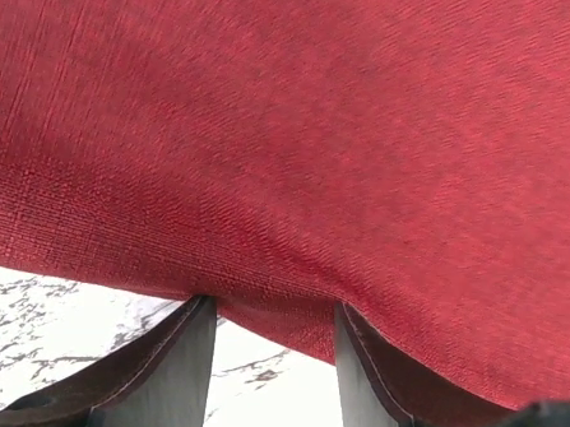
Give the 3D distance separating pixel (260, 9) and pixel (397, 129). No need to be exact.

About 5 centimetres.

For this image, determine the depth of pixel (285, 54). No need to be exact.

14 centimetres or so.

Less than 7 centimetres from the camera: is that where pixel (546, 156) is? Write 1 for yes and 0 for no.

0

